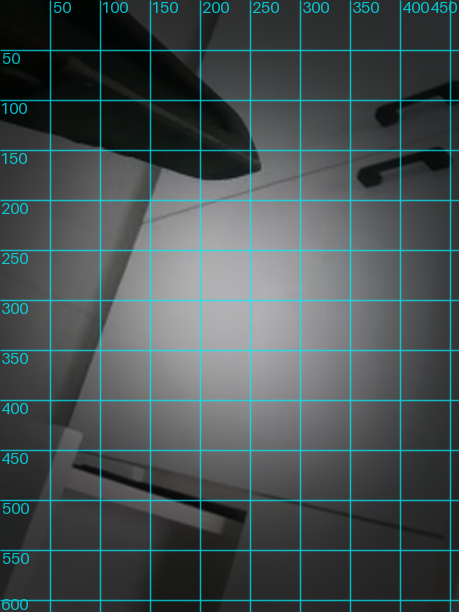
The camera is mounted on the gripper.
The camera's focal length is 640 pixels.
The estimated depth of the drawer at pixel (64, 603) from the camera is 682 millimetres.
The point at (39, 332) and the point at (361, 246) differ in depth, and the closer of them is the point at (361, 246).
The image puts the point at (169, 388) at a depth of 823 millimetres.
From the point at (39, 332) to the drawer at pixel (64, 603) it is 503 millimetres.
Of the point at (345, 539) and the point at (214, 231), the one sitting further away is the point at (214, 231).
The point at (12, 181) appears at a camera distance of 1064 millimetres.
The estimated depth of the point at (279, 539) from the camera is 590 millimetres.
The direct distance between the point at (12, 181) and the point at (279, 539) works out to 753 millimetres.
